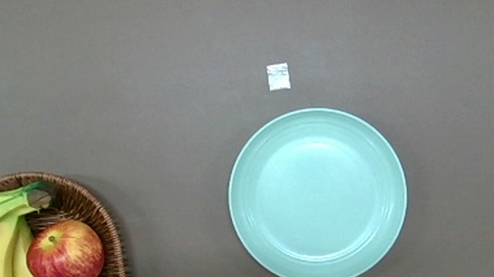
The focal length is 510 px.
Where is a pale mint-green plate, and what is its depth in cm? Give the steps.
Location: (318, 182)
Edges: (228, 196), (406, 196)
Span in pixels = 406 - 228 = 178 px
True span ~ 19.7 cm
Depth = focal length * true span / span in pixels = 510 * 19.7 / 178 = 56.4 cm
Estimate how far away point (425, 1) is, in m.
0.582
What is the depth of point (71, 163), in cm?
59.5
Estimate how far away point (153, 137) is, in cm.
59.2
